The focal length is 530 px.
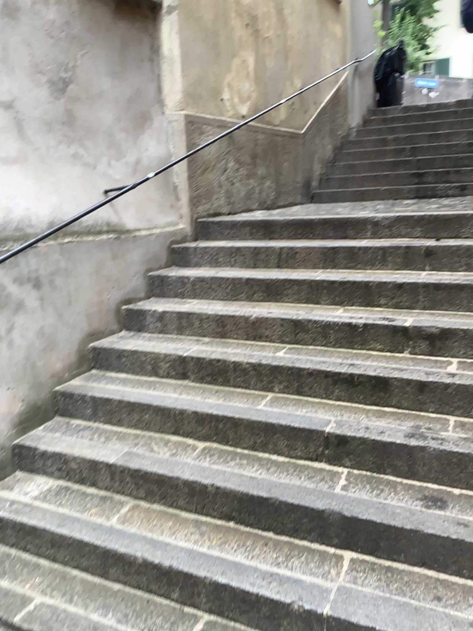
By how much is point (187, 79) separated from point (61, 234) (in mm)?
1737

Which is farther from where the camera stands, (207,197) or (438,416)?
(207,197)

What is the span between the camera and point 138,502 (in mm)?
2277

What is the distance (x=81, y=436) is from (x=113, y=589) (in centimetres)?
80

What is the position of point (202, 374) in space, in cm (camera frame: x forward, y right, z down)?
(283, -18, 36)

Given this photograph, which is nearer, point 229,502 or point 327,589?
point 327,589

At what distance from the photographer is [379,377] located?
240 cm

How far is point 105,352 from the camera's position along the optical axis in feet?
9.94

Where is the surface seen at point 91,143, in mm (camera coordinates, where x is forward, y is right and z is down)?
(3229, -886, -1016)

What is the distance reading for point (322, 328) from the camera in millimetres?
2883

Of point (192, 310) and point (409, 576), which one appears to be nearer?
point (409, 576)

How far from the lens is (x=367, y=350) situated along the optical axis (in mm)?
2646

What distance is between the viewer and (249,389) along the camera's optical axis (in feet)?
8.67

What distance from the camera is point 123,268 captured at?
3383 mm

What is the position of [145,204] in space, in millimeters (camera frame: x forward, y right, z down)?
(3621, -621, -715)

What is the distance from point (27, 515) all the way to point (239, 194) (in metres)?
3.17

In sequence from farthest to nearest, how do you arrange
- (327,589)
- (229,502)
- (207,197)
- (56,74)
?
(207,197) → (56,74) → (229,502) → (327,589)

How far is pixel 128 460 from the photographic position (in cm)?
235

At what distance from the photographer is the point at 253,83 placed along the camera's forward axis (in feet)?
15.9

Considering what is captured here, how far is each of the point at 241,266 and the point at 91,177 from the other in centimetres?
110

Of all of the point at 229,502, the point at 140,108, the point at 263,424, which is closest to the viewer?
the point at 229,502

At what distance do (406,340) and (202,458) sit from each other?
1167 mm

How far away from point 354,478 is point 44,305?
1799 millimetres
